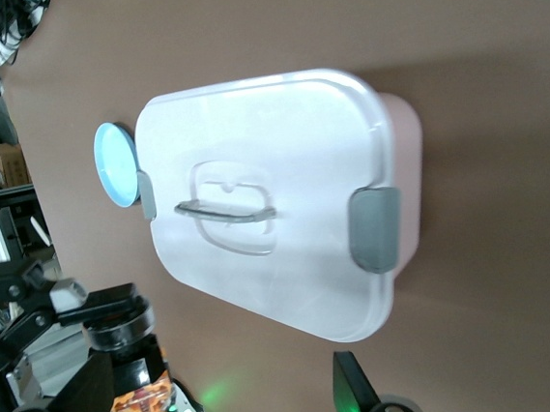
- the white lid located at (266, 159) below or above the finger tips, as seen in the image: above
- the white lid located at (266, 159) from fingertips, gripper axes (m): 0.029 to the right, 0.096 up, 0.183 forward
